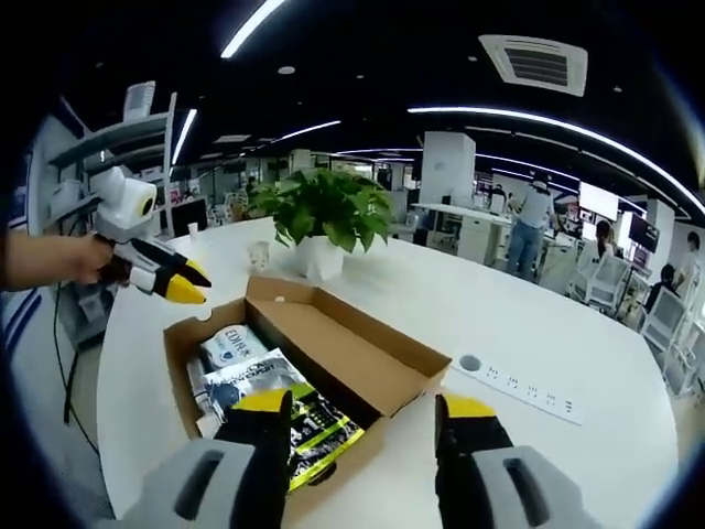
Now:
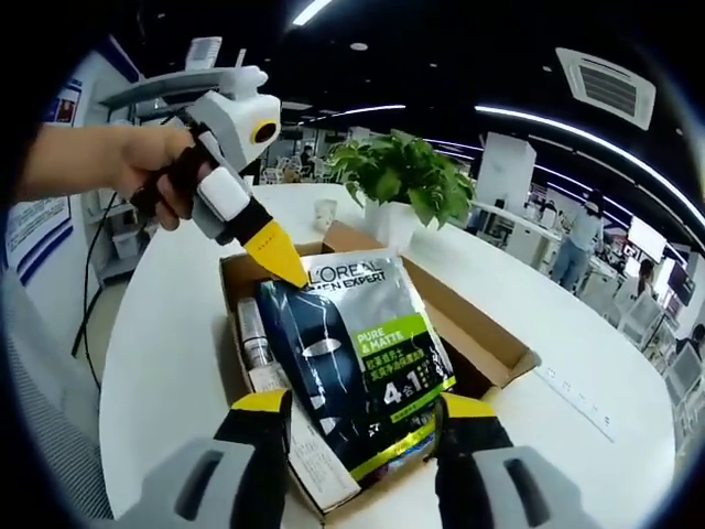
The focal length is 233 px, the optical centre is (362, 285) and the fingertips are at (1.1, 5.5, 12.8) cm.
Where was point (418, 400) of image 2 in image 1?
[316, 436]
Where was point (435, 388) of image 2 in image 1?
[332, 426]
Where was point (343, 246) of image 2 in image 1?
[263, 297]
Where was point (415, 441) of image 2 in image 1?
[323, 465]
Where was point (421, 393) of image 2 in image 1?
[318, 431]
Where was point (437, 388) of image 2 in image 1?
[334, 426]
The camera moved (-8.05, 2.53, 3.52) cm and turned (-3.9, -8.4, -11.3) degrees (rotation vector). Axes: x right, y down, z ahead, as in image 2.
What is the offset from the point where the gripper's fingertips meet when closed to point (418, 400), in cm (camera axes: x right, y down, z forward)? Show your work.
In image 1: (316, 436)
Lens distortion: too large to triangulate
Depth by eye ≈ 15.0 cm
Right of the camera ≈ 4.0 cm
Down from the camera ≈ 8.4 cm
Offset = (right, down, depth) - fingertips = (4.0, 8.4, 15.0) - (1.1, 5.5, 12.8) = (2.9, 2.9, 2.2) cm
If I closed now, would that point be between the fingertips? no
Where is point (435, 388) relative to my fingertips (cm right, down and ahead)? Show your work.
In image 1: (332, 426)
Lens distortion: too large to triangulate
Depth by eye ≈ 15.9 cm
Right of the camera ≈ 5.6 cm
Down from the camera ≈ 7.9 cm
Offset = (right, down, depth) - fingertips = (5.6, 7.9, 15.9) - (1.1, 5.5, 12.8) = (4.5, 2.4, 3.1) cm
If I closed now, would that point be between the fingertips? no
